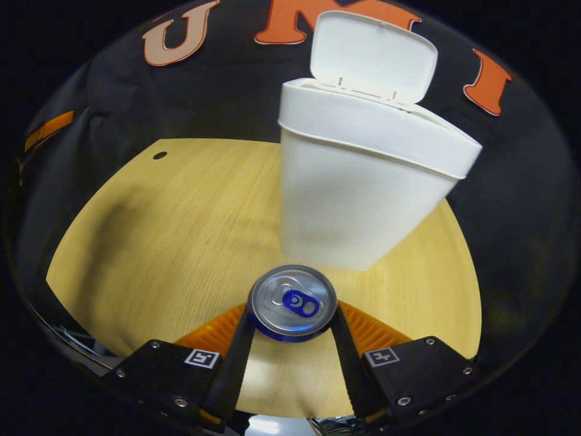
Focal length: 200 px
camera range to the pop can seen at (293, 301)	10.7 cm
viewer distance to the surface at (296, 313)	10.2 cm
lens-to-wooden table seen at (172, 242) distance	26.8 cm
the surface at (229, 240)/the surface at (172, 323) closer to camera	the surface at (172, 323)
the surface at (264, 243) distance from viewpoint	28.2 cm
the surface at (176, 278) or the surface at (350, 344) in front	the surface at (350, 344)
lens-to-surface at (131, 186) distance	35.6 cm
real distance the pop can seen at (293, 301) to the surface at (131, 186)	49.2 cm
